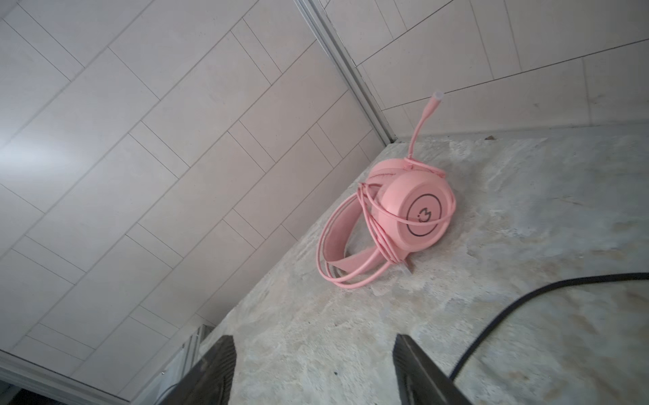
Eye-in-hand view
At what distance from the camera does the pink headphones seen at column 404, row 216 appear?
27.5 centimeters
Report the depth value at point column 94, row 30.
44.7 centimeters
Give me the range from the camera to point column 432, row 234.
29.4 centimeters
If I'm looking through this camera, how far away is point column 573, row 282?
19.4 centimeters
